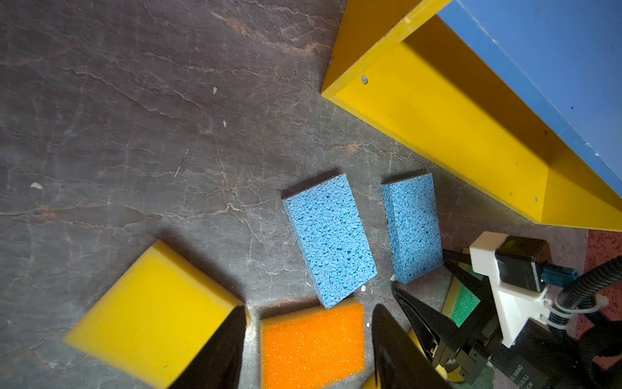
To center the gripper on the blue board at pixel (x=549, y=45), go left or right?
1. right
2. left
1.
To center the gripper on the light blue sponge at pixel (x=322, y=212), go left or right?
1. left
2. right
2.
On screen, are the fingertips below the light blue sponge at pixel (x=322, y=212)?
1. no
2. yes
2.
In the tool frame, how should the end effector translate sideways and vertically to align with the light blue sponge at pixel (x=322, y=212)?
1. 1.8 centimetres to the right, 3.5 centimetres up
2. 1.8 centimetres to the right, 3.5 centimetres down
2.
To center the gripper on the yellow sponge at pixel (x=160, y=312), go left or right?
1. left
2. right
1.
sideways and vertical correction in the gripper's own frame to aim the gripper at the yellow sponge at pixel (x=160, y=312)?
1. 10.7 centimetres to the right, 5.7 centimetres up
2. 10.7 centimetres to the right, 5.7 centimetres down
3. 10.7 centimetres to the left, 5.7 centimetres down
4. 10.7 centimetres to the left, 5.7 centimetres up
3.
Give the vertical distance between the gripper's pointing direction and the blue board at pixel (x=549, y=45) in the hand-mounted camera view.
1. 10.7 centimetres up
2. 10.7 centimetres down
1.
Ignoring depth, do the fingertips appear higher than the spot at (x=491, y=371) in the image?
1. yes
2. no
1.
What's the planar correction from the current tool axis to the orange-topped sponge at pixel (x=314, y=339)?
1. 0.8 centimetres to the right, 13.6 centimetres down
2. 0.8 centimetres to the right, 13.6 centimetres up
1.
